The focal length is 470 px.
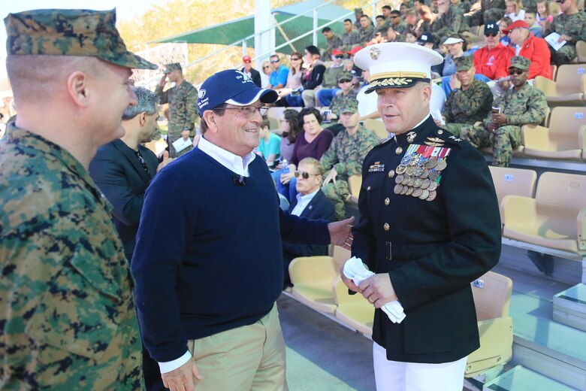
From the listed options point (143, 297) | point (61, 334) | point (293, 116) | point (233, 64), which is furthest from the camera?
point (233, 64)

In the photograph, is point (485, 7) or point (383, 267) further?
point (485, 7)

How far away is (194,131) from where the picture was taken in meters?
7.43

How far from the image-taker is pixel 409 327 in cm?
171

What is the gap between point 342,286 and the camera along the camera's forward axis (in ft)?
11.4

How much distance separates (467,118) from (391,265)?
4.28 m

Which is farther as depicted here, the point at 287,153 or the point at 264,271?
the point at 287,153

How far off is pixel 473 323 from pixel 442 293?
0.83 feet

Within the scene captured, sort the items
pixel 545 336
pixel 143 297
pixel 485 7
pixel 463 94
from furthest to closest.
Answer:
pixel 485 7 > pixel 463 94 > pixel 545 336 > pixel 143 297

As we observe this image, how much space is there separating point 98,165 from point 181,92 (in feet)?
17.2

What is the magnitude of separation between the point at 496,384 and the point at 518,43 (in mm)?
5640

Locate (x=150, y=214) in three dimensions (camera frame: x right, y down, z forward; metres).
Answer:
(-0.51, 0.07, 1.68)

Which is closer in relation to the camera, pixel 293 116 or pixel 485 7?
pixel 293 116

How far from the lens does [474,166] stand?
161cm

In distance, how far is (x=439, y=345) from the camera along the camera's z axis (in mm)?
1688

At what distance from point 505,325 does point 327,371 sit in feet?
4.19

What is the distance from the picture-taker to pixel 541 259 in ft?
12.0

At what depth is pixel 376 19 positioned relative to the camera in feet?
38.6

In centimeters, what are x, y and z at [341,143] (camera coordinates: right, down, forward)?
(57, -60, 549)

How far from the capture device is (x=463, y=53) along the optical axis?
7.30m

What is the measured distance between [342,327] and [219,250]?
2508mm

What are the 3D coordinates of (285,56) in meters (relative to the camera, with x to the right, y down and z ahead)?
(-0.38, -6.78, 22.83)

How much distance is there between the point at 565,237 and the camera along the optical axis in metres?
3.50
